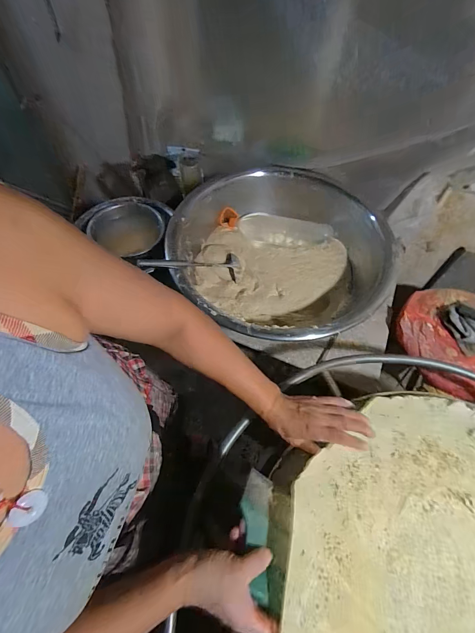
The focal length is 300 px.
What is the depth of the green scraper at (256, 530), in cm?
39.5
